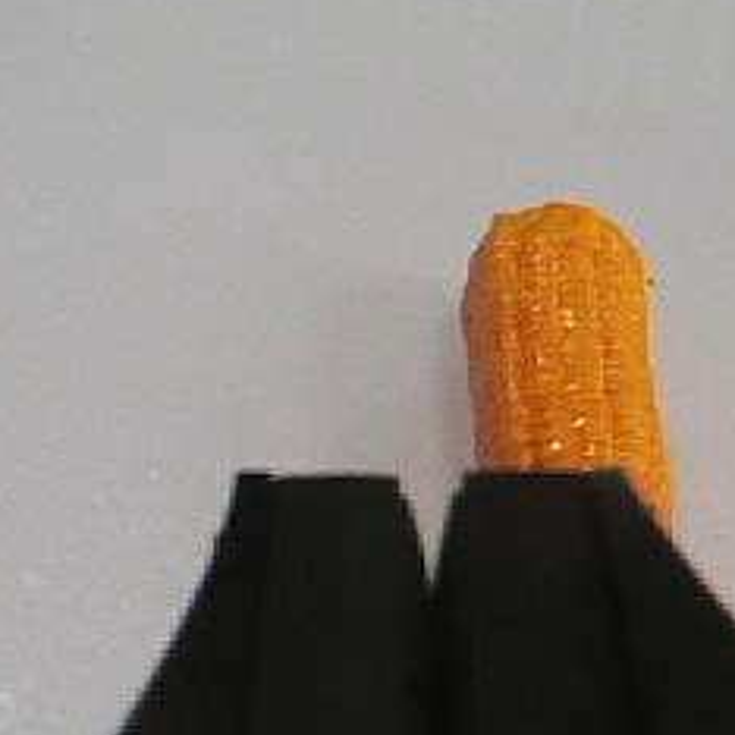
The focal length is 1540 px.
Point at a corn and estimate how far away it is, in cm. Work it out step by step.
Pixel: (554, 309)
Opposite edges: (472, 381), (647, 362)
Size in pixels = √((647 - 472)² + (381 - 362)²) = 176 px
Actual size ≈ 4.1 cm
Distance from the camera = focal length · actual size / size in pixels = 1540 · 4.1 / 176 = 35.9 cm
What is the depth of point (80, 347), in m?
0.401
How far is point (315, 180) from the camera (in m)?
0.485
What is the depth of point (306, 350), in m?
0.410
